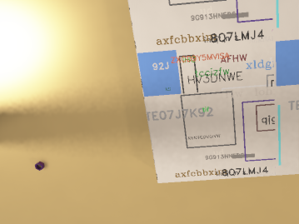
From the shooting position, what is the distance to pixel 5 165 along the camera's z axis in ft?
1.560

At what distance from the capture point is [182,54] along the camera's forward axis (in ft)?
1.174

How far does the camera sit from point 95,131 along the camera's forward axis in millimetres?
435

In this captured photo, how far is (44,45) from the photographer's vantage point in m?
0.406

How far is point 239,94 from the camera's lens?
362 mm

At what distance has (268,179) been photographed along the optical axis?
0.419 metres

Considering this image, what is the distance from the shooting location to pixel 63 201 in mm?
483

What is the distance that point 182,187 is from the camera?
44.5cm

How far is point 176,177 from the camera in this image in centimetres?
41.4

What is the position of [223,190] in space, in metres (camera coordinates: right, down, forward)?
(0.096, 0.102, 0.436)

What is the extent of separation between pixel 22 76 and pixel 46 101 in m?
0.037

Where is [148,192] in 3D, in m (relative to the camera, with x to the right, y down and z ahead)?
(0.001, 0.104, 0.455)

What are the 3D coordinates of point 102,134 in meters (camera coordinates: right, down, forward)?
(-0.056, 0.028, 0.435)
